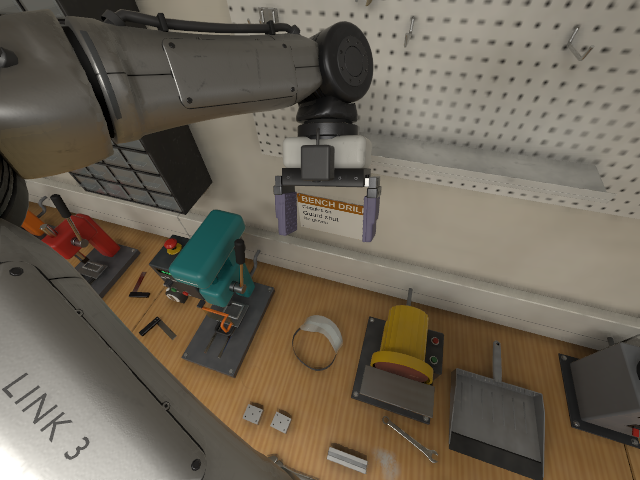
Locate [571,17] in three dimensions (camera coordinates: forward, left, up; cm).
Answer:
(40.1, -35.4, 31.3)

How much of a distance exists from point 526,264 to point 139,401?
0.968 metres

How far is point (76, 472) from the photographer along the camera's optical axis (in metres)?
0.110

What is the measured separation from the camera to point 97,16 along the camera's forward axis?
53.0 centimetres

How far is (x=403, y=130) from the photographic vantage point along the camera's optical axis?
60.3 cm

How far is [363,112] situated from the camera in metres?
0.599

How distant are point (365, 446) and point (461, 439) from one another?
278 millimetres

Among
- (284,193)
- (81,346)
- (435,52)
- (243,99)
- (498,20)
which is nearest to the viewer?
(81,346)

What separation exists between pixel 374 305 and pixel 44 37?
1.069 metres

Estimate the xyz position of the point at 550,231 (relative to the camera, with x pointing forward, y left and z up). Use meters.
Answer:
(0.710, -0.575, 0.021)

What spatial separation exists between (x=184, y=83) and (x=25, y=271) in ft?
0.496

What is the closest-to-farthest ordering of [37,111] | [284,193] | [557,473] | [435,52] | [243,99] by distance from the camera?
[37,111]
[243,99]
[284,193]
[435,52]
[557,473]

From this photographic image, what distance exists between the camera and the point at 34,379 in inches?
4.46

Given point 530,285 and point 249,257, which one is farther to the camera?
point 249,257

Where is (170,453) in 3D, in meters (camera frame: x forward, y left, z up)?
(0.124, 0.065, -0.093)

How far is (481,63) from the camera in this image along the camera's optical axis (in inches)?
18.63

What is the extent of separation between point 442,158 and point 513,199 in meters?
0.248

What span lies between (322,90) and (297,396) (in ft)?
2.968

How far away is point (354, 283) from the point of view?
1127 millimetres

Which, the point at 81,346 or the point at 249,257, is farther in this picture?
the point at 249,257

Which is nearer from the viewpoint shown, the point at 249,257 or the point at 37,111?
the point at 37,111

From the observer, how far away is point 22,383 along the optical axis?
111mm

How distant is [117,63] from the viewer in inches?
6.70
